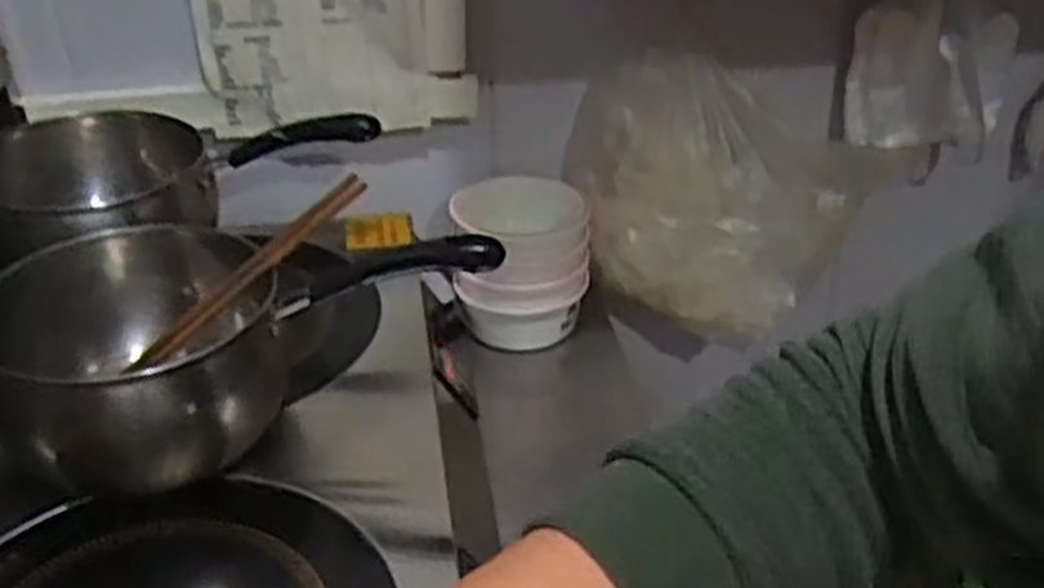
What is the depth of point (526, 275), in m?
0.976
